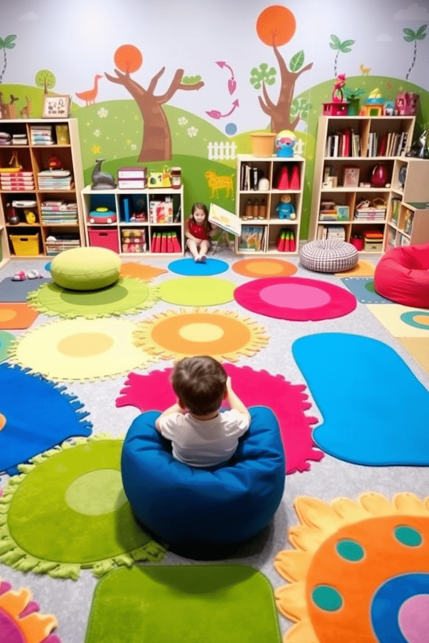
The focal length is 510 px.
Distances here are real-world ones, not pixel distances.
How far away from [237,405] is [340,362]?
5.22 ft

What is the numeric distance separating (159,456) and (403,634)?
1142mm

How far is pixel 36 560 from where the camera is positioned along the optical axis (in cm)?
225

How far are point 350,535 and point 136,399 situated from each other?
61.0 inches

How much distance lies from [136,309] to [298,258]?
240 centimetres

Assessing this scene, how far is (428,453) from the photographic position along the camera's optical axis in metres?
2.91

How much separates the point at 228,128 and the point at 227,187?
2.27 ft

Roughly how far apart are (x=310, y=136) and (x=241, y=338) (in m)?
3.20

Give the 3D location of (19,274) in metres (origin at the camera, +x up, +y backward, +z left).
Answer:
(0.51, -5.48, 2.12)

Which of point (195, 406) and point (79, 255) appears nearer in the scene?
point (195, 406)

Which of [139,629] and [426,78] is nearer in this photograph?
[139,629]

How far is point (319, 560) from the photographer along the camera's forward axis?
227cm

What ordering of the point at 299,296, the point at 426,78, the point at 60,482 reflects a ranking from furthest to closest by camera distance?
1. the point at 426,78
2. the point at 299,296
3. the point at 60,482

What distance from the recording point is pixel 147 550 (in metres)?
2.30

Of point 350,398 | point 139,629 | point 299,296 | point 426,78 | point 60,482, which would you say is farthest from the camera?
point 426,78

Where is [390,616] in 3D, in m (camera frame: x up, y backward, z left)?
(-1.14, -2.05, -0.68)

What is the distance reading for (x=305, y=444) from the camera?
297 centimetres

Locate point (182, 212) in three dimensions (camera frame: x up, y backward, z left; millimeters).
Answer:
(1301, -6055, 387)

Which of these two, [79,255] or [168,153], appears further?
[168,153]

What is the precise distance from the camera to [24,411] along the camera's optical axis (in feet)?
10.6

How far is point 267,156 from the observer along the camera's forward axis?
5.92m

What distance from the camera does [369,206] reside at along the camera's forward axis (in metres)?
6.40

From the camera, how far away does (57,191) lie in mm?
5928
